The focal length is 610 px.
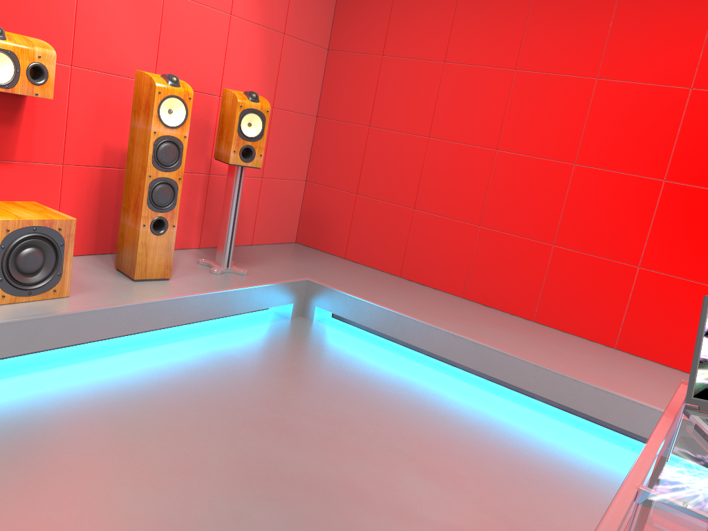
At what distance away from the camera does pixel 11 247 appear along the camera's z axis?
2463 mm

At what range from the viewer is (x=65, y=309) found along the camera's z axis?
2.59m

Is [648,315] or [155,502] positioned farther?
[648,315]

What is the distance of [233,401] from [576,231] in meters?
2.28

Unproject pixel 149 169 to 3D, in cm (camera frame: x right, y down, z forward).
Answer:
(-101, -48, 302)

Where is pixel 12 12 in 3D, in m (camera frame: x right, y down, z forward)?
(-1.56, -1.16, 2.80)

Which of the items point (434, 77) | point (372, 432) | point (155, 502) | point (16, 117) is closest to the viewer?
point (155, 502)

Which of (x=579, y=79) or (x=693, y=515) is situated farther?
(x=579, y=79)

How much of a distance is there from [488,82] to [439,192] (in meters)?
0.77

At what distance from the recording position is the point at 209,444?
224 centimetres

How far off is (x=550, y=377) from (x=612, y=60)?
6.10 feet

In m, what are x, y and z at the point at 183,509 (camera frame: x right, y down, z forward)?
(-0.52, 0.74, 1.86)

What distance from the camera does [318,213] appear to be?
478 centimetres

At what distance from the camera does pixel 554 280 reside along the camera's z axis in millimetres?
3776

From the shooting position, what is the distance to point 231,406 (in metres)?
2.56

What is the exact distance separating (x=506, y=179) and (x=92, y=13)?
2536 millimetres

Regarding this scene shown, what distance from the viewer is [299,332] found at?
360 cm

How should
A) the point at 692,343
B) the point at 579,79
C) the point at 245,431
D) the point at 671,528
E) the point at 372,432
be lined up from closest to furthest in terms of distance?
the point at 671,528 → the point at 245,431 → the point at 372,432 → the point at 692,343 → the point at 579,79

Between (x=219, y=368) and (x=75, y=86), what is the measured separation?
1.62m

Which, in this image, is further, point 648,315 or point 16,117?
point 648,315

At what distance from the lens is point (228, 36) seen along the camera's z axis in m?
3.83

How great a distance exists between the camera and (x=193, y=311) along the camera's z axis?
3.14 meters

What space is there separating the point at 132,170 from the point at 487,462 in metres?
2.20
